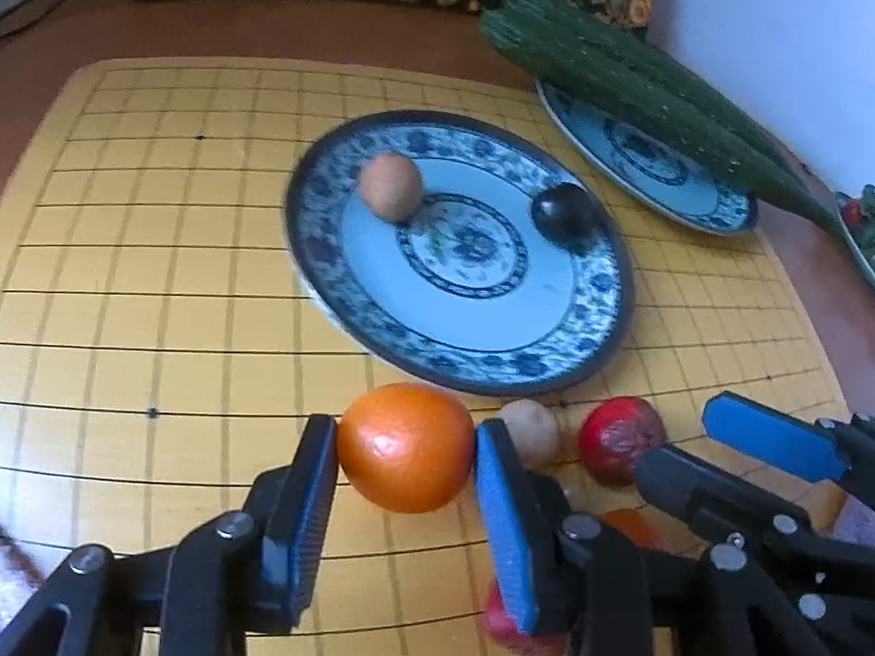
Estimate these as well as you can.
With the dark fruit at (623, 427) as the reference, the blue-patterned plate at (461, 295) lies to the left in the picture.
If the tan round fruit at (388, 181) were picked up and set down at the dark fruit at (623, 427), it would have traveled across the image to the right.
In this shot, the vertical image direction of the tan round fruit at (388, 181) with respect to the blue-patterned plate at (461, 295) is up.
